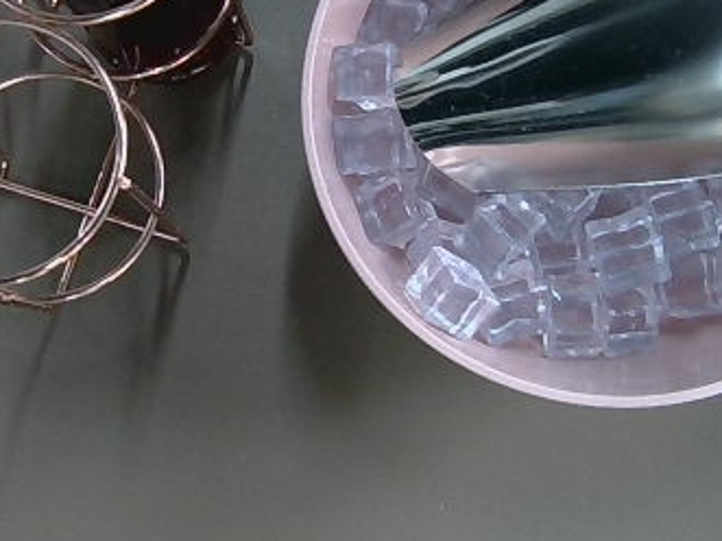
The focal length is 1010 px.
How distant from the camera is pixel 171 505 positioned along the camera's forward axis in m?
0.409

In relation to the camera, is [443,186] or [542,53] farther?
[443,186]

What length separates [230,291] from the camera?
417 mm

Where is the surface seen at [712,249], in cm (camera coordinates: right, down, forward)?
(12.2, -0.7, 35.7)

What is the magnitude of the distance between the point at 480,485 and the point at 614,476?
2.06 inches

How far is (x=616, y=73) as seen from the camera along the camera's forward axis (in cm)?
32.5

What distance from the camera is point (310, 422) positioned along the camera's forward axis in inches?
16.19

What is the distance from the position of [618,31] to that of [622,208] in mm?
65

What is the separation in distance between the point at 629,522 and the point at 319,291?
5.98 inches

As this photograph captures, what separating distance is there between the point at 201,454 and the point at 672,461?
18.7 cm

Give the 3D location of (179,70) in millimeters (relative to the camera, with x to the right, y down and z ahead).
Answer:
(-73, -80, 399)

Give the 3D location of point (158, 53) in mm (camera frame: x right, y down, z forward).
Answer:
(-78, -83, 380)

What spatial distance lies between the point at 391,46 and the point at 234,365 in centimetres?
14.8

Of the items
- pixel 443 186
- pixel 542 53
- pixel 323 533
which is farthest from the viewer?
pixel 323 533

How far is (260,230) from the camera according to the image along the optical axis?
42.0cm

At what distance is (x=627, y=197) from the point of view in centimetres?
35.6

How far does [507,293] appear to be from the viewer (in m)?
0.355

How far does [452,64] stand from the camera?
1.130ft

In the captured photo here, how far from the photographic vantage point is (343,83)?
34.5cm

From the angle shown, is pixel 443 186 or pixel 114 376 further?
pixel 114 376

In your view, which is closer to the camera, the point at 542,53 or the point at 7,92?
the point at 542,53

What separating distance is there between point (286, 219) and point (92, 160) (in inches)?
3.44

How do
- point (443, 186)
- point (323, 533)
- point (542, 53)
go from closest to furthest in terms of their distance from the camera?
point (542, 53)
point (443, 186)
point (323, 533)
